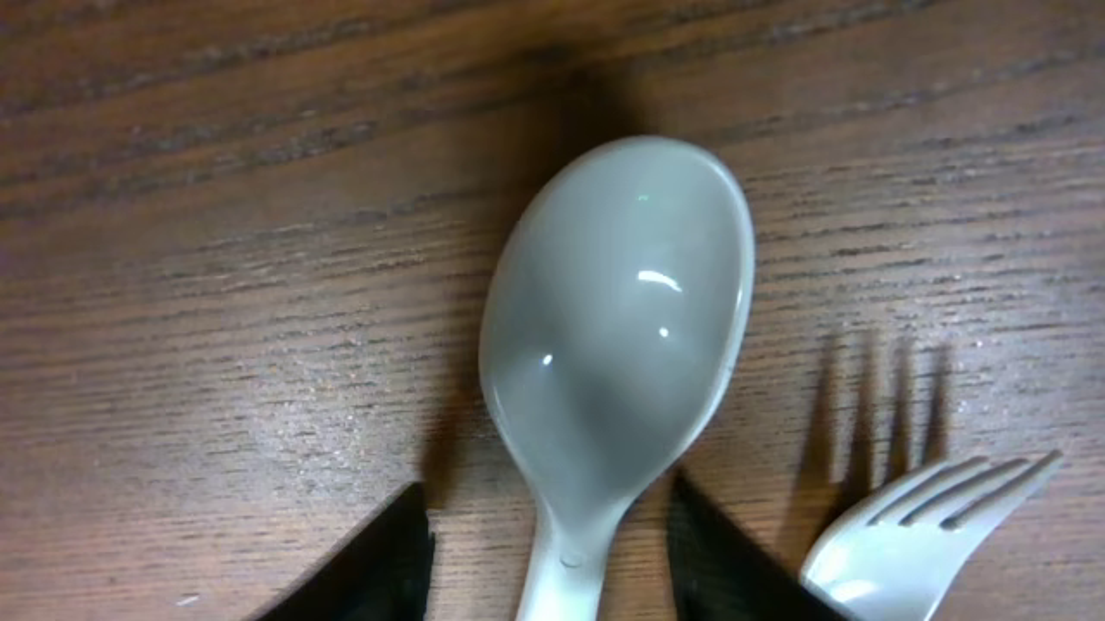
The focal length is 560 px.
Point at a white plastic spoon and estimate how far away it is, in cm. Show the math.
Location: (615, 316)
Endpoints: (481, 347), (714, 412)
Size in pixels = √((714 − 481)² + (412 − 347)²) = 242 px
True size ≈ 3.3 cm
Distance = focal length × true size / size in pixels = 560 × 3.3 / 242 = 7.6 cm
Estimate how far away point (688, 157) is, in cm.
6.1
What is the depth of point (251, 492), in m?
0.100
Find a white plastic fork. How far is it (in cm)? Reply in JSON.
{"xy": [891, 551], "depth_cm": 9.3}
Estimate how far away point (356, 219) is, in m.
0.074
